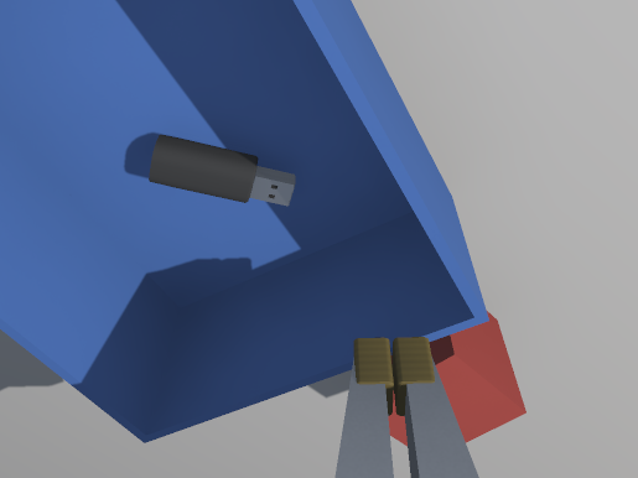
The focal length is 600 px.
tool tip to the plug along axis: 41 mm
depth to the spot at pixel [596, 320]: 229 mm
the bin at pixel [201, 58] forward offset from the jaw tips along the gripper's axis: 51 mm
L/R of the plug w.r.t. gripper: left
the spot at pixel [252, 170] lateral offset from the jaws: 37 mm left
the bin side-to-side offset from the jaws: 50 mm left
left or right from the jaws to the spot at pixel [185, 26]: left
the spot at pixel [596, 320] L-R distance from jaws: 86 mm right
